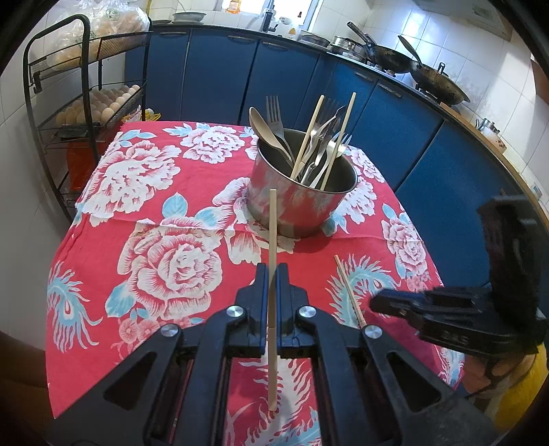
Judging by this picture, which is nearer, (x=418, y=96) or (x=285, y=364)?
(x=285, y=364)

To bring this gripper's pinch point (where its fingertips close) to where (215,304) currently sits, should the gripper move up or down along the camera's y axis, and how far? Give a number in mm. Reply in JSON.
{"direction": "down", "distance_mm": 42}

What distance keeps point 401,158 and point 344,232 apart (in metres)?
0.576

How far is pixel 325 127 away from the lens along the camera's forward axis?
245mm

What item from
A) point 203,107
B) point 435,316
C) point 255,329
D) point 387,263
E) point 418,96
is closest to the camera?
point 255,329

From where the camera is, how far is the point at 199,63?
879mm

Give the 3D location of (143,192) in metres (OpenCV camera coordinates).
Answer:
(-0.161, -0.033, 0.231)

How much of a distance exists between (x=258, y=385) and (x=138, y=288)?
13.8 centimetres

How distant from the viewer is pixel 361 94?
2.576ft

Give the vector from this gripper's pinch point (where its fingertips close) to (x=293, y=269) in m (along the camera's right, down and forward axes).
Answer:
(0.025, 0.020, 0.092)

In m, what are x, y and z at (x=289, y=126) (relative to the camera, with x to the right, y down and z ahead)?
(0.129, -0.636, 1.351)

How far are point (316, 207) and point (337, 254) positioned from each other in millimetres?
80

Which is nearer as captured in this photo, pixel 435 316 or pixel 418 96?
pixel 435 316

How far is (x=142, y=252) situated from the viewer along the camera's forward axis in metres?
0.184

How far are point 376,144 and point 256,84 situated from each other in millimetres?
784

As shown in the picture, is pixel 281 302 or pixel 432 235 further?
pixel 432 235

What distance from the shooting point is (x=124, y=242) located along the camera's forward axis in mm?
183

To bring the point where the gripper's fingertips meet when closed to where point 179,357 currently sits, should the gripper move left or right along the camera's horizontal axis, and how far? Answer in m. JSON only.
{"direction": "left", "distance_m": 0.032}

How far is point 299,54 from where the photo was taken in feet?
3.139

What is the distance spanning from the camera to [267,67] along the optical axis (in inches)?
38.99

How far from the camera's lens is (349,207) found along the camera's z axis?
32.3 centimetres

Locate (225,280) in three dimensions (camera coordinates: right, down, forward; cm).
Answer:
(-4.3, 5.9, 19.4)

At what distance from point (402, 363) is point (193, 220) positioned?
0.228 metres

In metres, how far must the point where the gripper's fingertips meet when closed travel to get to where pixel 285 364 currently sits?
0.097

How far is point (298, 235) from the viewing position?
0.814 ft

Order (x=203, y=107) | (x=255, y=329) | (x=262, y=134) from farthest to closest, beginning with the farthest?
(x=203, y=107) > (x=262, y=134) > (x=255, y=329)

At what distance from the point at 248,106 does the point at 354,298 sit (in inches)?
49.77
